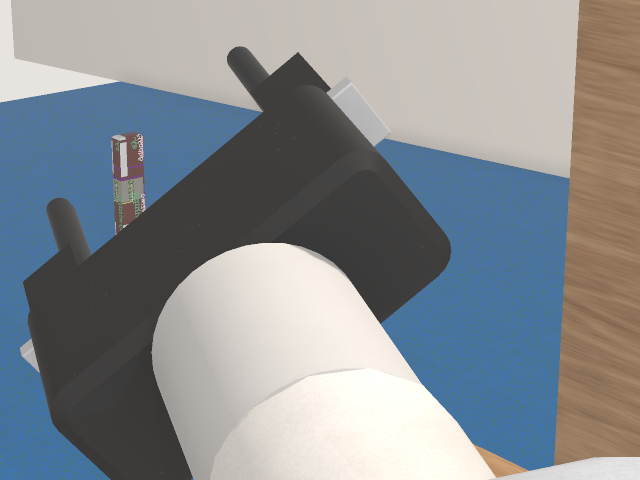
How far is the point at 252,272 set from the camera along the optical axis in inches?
14.20

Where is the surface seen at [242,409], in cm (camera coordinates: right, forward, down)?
(-1.6, 31.8, 3.4)

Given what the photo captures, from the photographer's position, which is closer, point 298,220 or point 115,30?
point 298,220

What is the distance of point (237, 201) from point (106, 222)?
3.244 meters

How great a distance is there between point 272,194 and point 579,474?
0.141 metres

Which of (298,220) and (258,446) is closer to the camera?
(258,446)

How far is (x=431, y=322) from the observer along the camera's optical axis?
9.963 feet

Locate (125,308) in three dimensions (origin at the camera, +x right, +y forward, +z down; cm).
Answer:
(-4.8, 39.2, 1.7)

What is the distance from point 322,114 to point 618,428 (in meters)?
0.585

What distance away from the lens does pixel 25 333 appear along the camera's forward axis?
298.3 centimetres

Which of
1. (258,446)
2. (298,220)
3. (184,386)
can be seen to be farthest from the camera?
(298,220)

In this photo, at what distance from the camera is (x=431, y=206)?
3.721 metres

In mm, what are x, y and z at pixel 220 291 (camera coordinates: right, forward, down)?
(-22, 358, 12)

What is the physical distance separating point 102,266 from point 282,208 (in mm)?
63

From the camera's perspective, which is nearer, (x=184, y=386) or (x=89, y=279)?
(x=184, y=386)

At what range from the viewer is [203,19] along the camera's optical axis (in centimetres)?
461.4

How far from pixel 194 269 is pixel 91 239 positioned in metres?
3.146

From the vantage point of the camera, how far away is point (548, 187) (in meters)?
3.864

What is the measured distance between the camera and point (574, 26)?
12.529 ft

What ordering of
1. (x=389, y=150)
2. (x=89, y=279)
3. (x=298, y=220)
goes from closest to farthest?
(x=298, y=220)
(x=89, y=279)
(x=389, y=150)

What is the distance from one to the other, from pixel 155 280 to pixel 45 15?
15.739 feet

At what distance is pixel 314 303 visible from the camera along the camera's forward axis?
34.6cm

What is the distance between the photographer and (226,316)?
34.8 centimetres
